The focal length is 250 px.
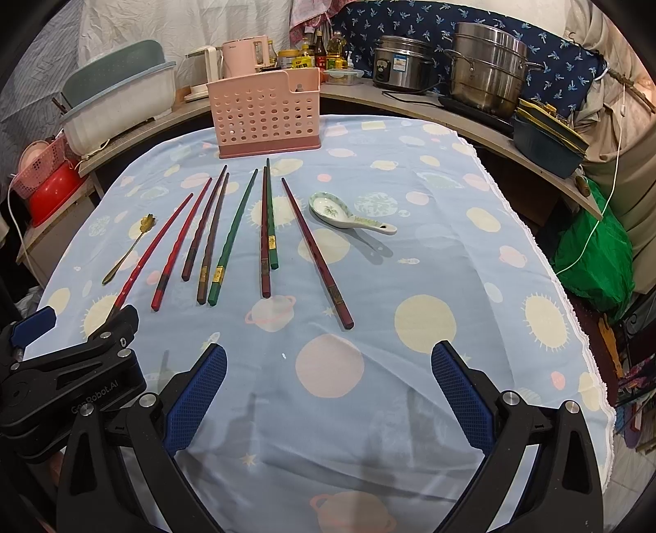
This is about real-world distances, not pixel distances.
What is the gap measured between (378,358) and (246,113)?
1.316 ft

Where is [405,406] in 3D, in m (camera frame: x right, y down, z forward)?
(0.050, 0.086, 0.147)

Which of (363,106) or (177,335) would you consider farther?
(363,106)

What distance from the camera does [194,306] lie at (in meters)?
0.20

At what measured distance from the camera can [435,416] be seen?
0.459 ft

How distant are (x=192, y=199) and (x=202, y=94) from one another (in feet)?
2.37

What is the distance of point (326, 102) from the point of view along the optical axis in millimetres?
788

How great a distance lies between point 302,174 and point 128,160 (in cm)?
58.3

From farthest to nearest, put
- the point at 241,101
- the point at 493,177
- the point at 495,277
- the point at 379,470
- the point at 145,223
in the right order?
1. the point at 493,177
2. the point at 241,101
3. the point at 145,223
4. the point at 495,277
5. the point at 379,470

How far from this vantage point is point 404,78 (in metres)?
0.76

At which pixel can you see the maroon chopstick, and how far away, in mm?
[318, 254], 237 mm

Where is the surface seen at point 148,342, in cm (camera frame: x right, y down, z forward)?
(-16.0, 5.9, 17.7)

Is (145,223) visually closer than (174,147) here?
Yes

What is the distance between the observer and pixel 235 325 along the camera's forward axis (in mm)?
193

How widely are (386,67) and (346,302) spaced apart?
102.7 cm

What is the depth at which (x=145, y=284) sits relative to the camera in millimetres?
218

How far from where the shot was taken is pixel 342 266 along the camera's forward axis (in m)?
0.23

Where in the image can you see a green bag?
[595,254]

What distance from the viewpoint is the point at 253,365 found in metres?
0.17
